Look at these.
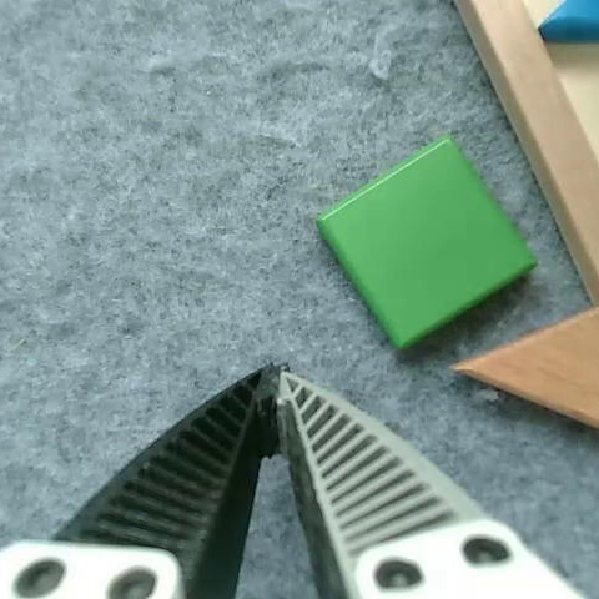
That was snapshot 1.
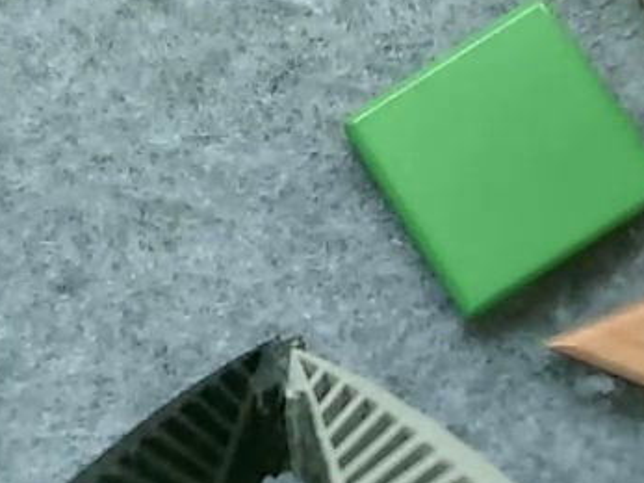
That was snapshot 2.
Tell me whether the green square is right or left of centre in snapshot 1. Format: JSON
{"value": "right"}
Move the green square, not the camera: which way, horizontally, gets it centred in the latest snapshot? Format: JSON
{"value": "left"}
